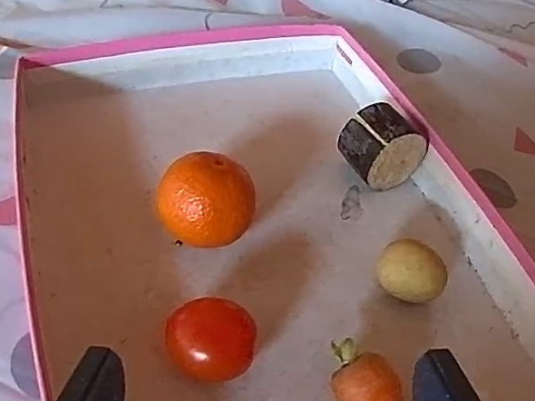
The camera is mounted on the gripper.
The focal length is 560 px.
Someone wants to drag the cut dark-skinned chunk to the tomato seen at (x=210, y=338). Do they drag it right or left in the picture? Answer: left
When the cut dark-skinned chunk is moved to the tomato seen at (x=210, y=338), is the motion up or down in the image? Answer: down
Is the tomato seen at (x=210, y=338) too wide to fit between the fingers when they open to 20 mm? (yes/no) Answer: yes
